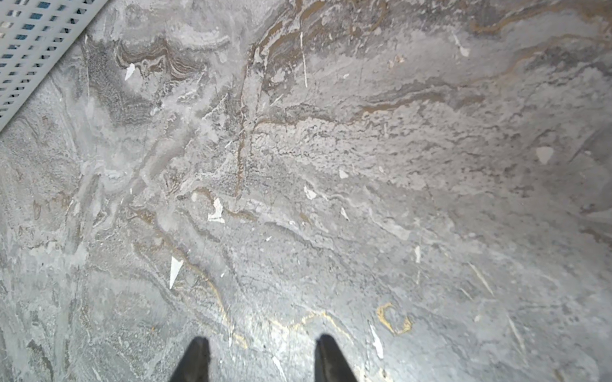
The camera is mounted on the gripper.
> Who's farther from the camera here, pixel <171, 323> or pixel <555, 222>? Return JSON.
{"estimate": "pixel <171, 323>"}
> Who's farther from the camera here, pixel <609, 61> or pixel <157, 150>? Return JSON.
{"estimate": "pixel <157, 150>"}
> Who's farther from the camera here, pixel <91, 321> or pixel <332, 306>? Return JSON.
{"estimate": "pixel <91, 321>"}
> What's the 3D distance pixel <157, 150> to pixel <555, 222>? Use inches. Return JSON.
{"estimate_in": 8.2}
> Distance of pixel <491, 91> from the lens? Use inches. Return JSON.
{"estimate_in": 5.9}
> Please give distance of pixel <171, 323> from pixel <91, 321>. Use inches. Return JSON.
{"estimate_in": 3.3}
